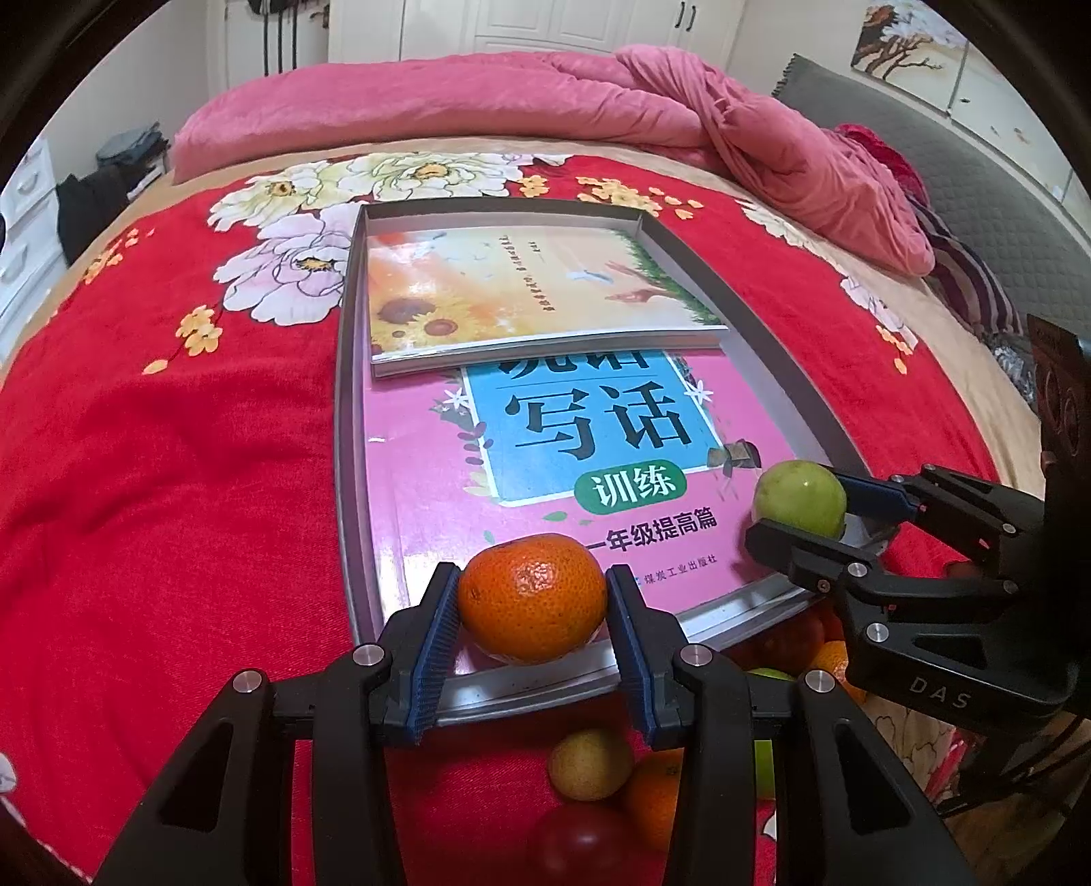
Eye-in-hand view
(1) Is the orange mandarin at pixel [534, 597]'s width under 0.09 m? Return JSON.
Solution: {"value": true}
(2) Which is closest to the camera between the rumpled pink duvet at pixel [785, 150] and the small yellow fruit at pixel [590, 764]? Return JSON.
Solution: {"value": "small yellow fruit"}
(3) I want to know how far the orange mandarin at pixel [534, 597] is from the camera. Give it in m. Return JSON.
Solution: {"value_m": 0.10}
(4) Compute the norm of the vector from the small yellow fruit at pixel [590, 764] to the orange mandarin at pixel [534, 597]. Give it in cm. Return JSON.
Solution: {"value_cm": 6}
